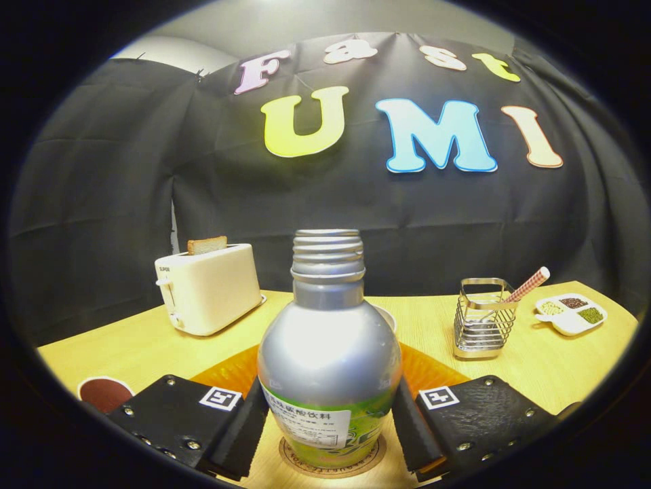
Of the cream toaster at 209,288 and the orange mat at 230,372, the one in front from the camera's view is the orange mat.
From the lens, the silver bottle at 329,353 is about 2.8 inches away.
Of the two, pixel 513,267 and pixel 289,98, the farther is pixel 289,98.
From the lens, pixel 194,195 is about 31.7 inches away.
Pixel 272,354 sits 3.0 inches from the camera.
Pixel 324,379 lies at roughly 2.6 inches from the camera.
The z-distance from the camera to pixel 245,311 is 17.1 inches.
